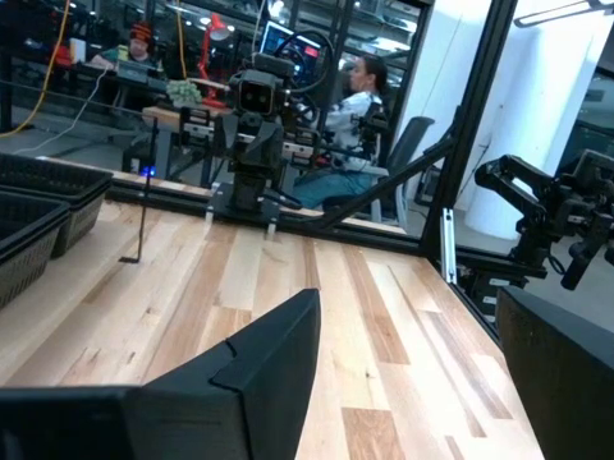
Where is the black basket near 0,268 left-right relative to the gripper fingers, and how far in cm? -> left 24.5
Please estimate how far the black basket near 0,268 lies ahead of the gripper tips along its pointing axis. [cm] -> 13.9
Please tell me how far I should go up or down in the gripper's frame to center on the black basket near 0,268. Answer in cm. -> down 5.4
